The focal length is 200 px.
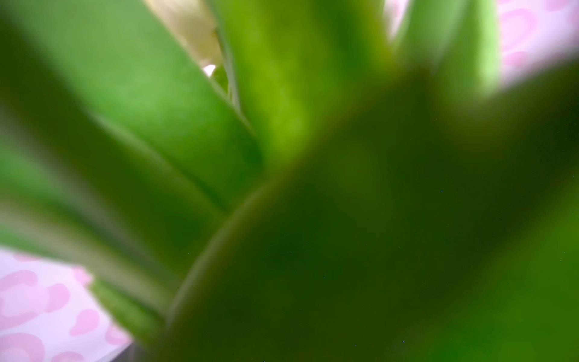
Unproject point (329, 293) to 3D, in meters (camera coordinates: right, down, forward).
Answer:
(0.013, 0.030, 0.057)

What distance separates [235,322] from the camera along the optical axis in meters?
0.063

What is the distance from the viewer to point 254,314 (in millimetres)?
75

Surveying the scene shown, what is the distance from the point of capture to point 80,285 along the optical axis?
0.272m

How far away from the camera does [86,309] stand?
0.282m

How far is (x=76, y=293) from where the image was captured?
0.892ft

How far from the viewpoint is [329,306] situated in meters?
0.056

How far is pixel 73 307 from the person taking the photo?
27.3 centimetres

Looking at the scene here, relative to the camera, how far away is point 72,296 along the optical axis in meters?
0.270

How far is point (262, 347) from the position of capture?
2.44 inches
